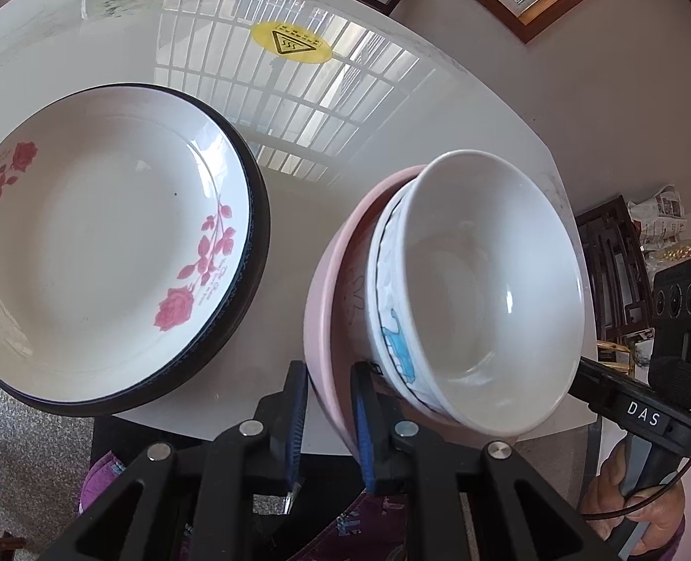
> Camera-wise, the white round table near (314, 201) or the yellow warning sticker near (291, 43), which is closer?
the white round table
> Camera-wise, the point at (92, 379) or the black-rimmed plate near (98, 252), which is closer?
the point at (92, 379)
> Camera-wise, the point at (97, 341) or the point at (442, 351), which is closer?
the point at (97, 341)
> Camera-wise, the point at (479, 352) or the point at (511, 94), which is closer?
the point at (479, 352)
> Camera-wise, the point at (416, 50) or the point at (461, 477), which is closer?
the point at (461, 477)
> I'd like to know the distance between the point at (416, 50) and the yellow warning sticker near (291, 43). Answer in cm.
28.4 centimetres
